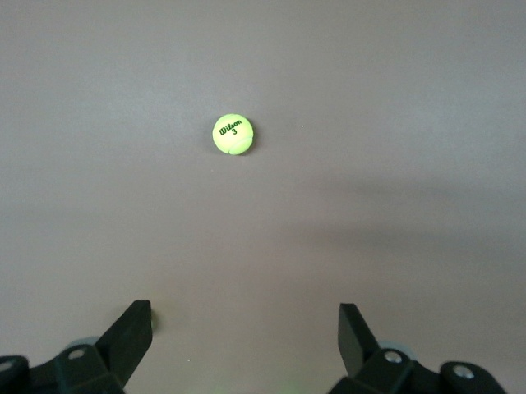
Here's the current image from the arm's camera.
The true width of the tennis ball @ 233,133 is 6.7 centimetres.
The tennis ball @ 233,133 lies at roughly 52.1 centimetres from the camera.
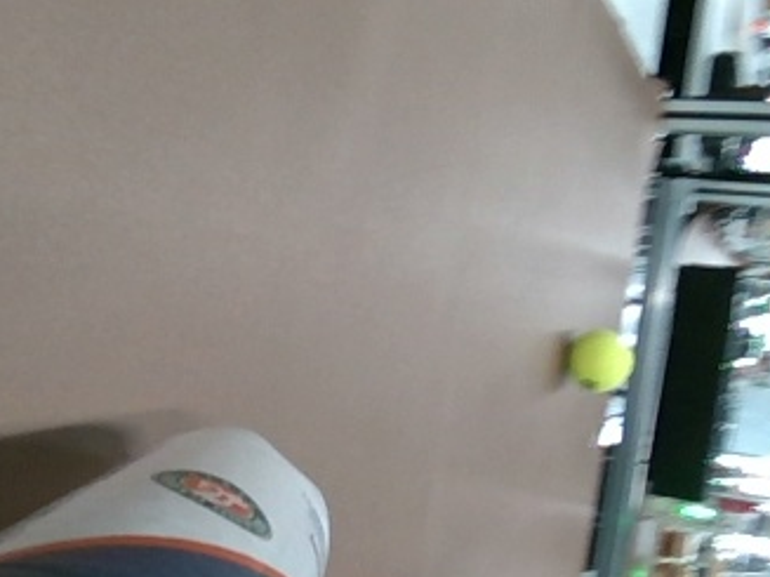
The tennis ball @ 601,363 lies at roughly 94.8 centimetres from the camera.
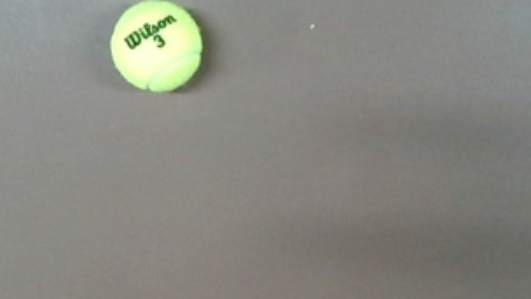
The tennis ball @ 154,41 lies at roughly 49.2 centimetres from the camera.
